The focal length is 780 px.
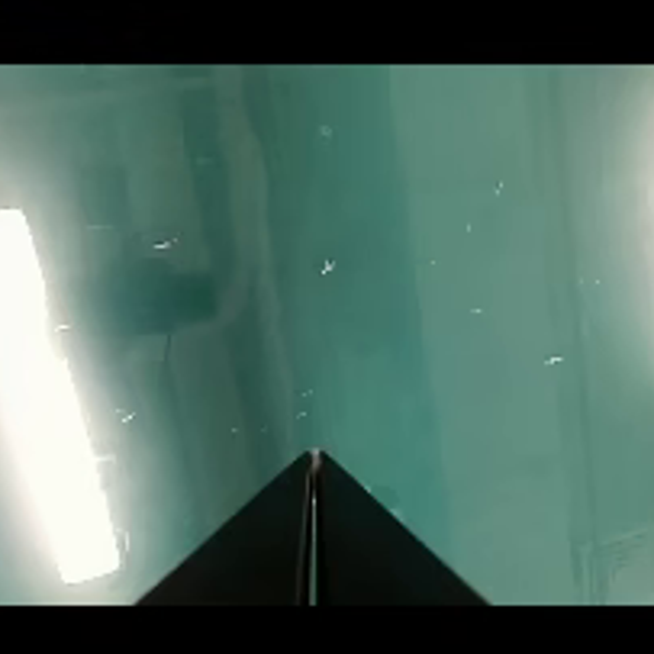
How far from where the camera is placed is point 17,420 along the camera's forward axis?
1.132ft

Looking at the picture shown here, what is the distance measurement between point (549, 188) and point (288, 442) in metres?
0.181

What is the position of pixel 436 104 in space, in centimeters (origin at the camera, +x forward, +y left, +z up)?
(36.4, -5.1, 10.4)

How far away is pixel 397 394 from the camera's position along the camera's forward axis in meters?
0.391

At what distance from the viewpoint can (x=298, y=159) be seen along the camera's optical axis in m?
0.357

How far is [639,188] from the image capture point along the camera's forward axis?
0.403 meters

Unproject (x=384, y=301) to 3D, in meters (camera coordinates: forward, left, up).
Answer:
(0.380, -0.028, 0.013)

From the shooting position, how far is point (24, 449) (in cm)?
34.9

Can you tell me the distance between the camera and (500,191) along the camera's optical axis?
0.381 m

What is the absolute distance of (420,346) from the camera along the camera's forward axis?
38.9 centimetres

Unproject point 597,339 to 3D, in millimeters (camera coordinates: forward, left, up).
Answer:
(413, -143, -7)

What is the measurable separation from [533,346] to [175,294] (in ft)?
0.607

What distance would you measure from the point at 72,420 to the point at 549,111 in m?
0.269

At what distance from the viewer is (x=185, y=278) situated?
355 millimetres

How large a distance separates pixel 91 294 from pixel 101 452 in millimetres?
75

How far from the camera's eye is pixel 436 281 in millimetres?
385

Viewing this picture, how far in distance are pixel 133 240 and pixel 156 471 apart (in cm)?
11.1

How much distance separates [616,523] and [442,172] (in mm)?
226
